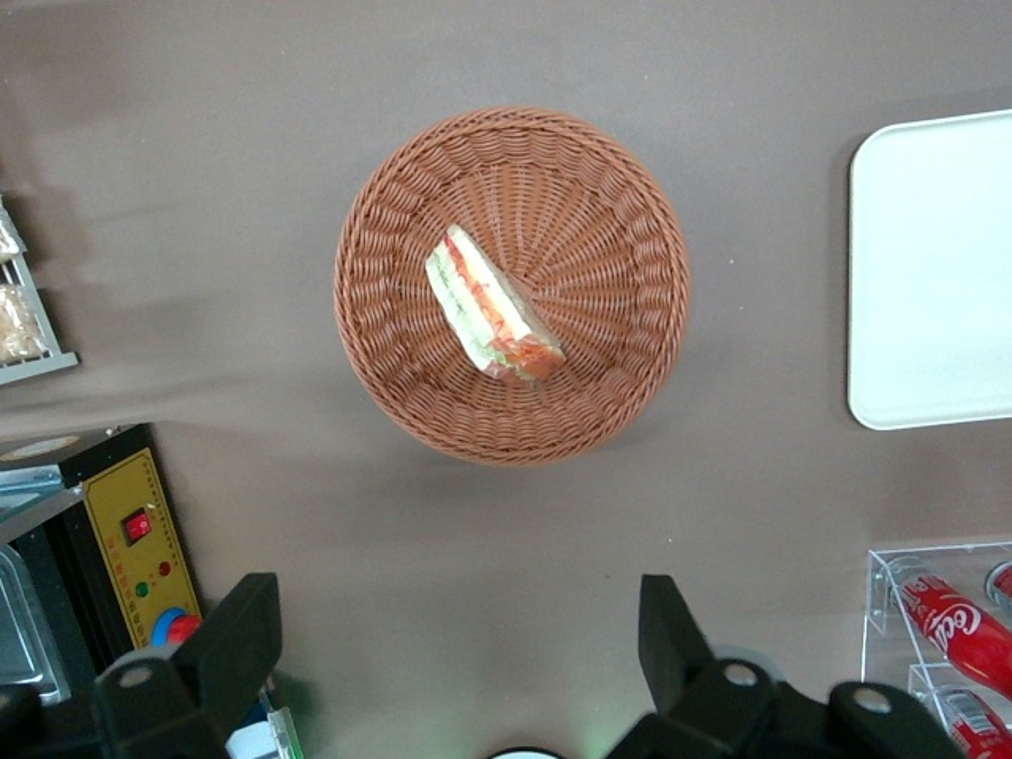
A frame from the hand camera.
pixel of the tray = (932, 271)
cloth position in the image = Not visible
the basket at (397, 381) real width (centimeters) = 29
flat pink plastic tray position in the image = Not in this picture
